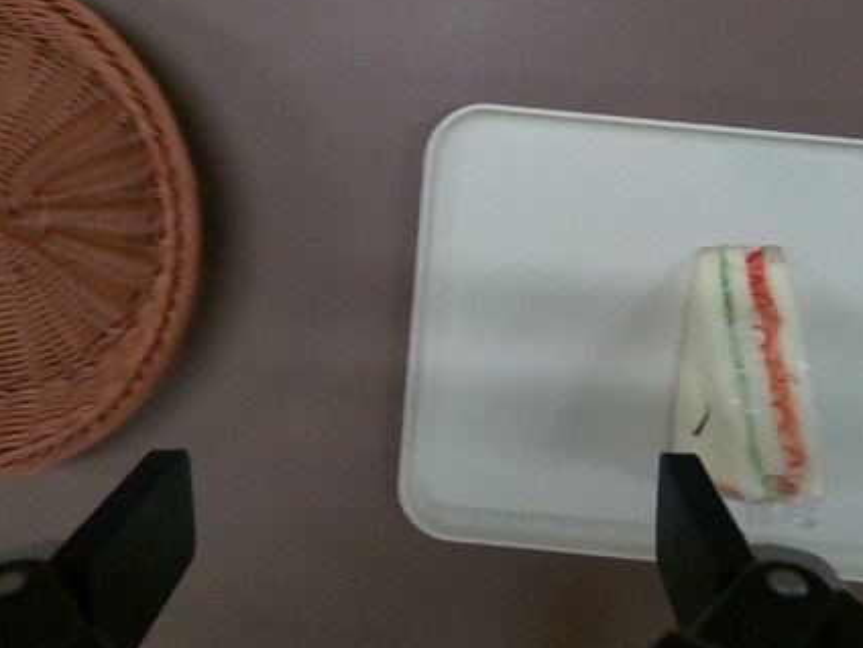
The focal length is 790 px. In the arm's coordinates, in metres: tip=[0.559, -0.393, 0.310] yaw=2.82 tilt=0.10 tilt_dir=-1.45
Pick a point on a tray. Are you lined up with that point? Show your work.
Tray: pixel (546, 322)
Where the gripper would land: (488, 255)
Offset right in the image ≈ 0.035 m
Offset up in the image ≈ -0.042 m
Image right, in the arm's axes = (cos(yaw), sin(yaw)) = (cos(2.82), sin(2.82)) = (-0.949, 0.316)
Image up, in the arm's axes = (-sin(yaw), cos(yaw)) = (-0.316, -0.949)
Move = offset right × image right + offset up × image up = 0.035 × (-0.949, 0.316) + (-0.042) × (-0.316, -0.949) = (-0.020, 0.051) m
New position = tip + move = (0.559, -0.393) + (-0.020, 0.051) = (0.539, -0.342) m
Length of the move = √((-0.020)² + 0.051²) = 0.055 m
Lined up (within 0.02 m)? 0.055 ≥ 0.02, so no
